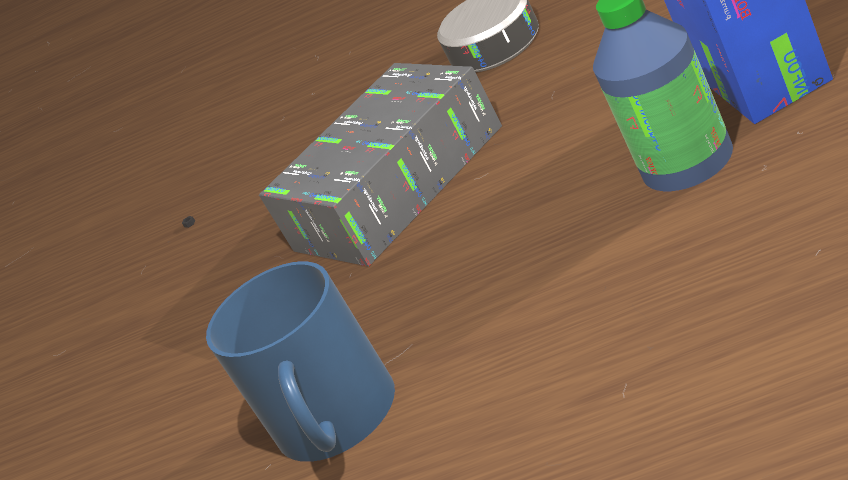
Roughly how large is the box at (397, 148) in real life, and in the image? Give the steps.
Physical size ~ 20.0 cm
Edges: (293, 250), (475, 73)
Size in the image = sqrt((475 - 293)**2 + (250 - 73)**2) = 254 px
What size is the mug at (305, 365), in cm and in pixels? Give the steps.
Physical size ~ 13.0 cm
Edges: (249, 281), (357, 443)
Size in the image = sqrt((357 - 249)**2 + (443 - 281)**2) = 195 px
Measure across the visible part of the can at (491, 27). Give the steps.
Physical size ~ 8.2 cm
Edges: (445, 51), (531, 8)
Size in the image = sqrt((531 - 445)**2 + (51 - 8)**2) = 96 px
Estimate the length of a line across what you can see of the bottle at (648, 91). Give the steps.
Physical size ~ 6.5 cm
Edges: (610, 108), (701, 70)
Size in the image = sqrt((701 - 610)**2 + (108 - 70)**2) = 99 px
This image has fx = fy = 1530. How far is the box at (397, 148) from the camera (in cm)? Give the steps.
Distance from the camera = focal length * physical size / size in the image = 1530 * 20.0 / 254 = 120.5 cm
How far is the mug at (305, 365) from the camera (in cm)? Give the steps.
Distance from the camera = focal length * physical size / size in the image = 1530 * 13.0 / 195 = 102.0 cm
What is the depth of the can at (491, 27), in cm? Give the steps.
Distance from the camera = focal length * physical size / size in the image = 1530 * 8.2 / 96 = 130.7 cm
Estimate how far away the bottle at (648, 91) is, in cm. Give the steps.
Distance from the camera = focal length * physical size / size in the image = 1530 * 6.5 / 99 = 100.5 cm
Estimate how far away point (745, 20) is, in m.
1.03
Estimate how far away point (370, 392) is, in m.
0.98
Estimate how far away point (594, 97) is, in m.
1.20
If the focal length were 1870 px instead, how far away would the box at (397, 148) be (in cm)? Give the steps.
Distance from the camera = focal length * physical size / size in the image = 1870 * 20.0 / 254 = 147.2 cm
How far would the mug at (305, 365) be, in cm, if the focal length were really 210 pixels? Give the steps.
Distance from the camera = focal length * physical size / size in the image = 210 * 13.0 / 195 = 14.0 cm
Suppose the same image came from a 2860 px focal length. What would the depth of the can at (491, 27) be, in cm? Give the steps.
Distance from the camera = focal length * physical size / size in the image = 2860 * 8.2 / 96 = 244.3 cm
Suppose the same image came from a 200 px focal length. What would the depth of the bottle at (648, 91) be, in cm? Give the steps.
Distance from the camera = focal length * physical size / size in the image = 200 * 6.5 / 99 = 13.1 cm
